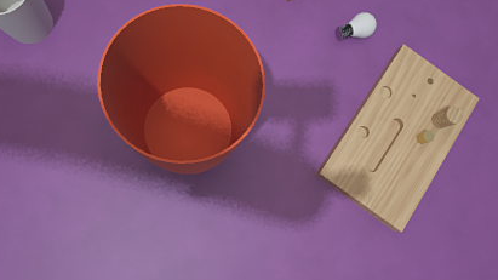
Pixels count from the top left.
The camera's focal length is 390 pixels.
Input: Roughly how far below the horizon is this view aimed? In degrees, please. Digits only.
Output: 77
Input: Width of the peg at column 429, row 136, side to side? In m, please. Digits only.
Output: 0.014
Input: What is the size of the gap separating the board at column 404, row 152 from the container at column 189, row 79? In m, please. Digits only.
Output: 0.109
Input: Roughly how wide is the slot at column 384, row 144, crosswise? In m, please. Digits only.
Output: 0.016
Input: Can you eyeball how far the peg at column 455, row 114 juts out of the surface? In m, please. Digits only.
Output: 0.031
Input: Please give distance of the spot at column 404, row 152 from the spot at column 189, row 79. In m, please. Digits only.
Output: 0.275
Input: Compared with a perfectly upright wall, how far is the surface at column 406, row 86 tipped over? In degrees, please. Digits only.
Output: 90
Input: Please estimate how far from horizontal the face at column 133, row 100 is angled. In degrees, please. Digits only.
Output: 87
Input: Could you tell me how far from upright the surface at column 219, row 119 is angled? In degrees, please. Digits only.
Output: 90
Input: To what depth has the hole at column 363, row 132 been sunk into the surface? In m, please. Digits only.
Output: 0.008
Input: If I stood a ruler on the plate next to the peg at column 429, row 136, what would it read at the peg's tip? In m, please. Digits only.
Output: 0.016
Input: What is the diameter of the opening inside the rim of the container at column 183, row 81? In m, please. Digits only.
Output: 0.120
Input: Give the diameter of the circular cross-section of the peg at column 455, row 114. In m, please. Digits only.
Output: 0.021
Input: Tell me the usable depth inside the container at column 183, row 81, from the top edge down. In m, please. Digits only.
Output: 0.179
